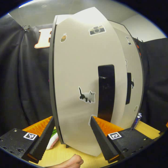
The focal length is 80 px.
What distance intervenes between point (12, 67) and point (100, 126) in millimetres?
719

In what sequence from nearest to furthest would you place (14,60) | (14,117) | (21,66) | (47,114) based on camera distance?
(14,117) < (14,60) < (21,66) < (47,114)

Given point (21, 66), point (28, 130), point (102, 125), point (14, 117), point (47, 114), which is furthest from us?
point (47, 114)

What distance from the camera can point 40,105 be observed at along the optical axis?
1.904 ft

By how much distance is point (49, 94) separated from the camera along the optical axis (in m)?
0.597

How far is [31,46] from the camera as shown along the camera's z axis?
1.658 ft

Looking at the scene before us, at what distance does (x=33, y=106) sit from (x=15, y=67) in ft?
1.485

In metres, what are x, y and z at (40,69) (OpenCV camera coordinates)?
(-0.375, -0.153, 0.556)

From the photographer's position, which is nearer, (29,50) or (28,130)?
(28,130)

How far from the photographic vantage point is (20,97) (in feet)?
1.526

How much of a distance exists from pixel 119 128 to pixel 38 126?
0.431 ft

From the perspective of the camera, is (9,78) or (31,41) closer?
(9,78)

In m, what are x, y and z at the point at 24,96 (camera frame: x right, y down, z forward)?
(-0.517, 0.125, 0.489)

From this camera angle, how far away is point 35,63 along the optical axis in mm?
538

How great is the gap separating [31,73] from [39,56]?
0.600ft

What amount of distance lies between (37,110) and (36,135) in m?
0.681

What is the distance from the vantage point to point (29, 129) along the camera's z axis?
0.070 m

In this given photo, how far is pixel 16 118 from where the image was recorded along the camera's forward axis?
360 millimetres

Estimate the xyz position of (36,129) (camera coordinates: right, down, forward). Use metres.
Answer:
(-0.067, 0.079, 0.075)

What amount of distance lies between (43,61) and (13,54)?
31.8cm

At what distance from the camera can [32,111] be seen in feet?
1.741

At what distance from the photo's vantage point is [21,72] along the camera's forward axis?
480 millimetres
